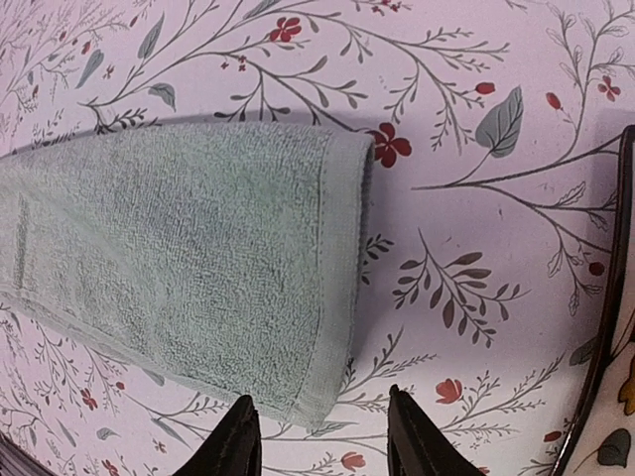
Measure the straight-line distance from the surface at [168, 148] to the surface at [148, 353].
11.0 cm
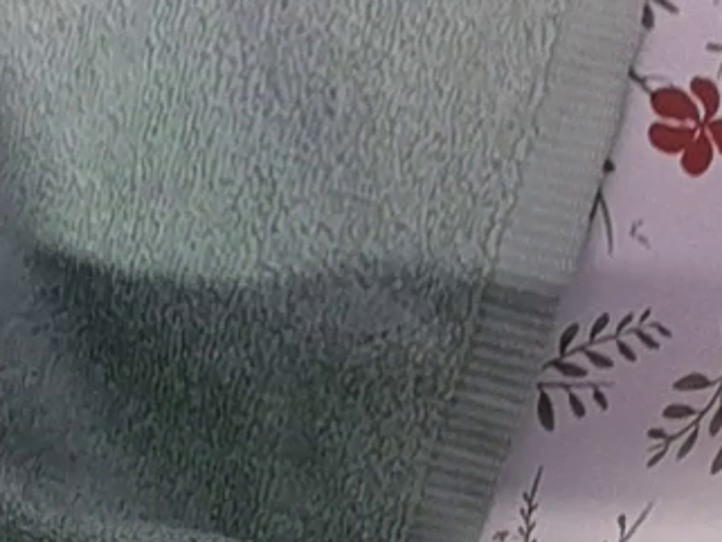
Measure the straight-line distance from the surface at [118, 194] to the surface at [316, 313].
4.3 cm
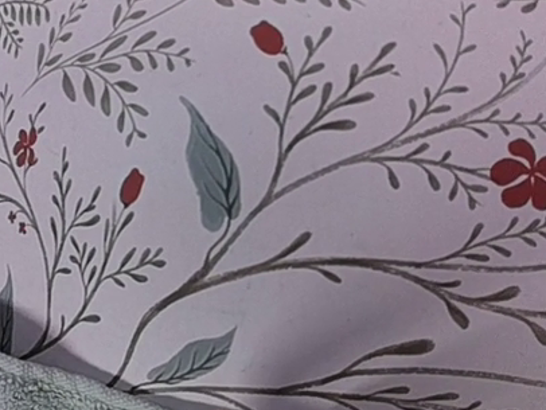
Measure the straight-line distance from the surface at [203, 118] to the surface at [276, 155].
2.1 cm
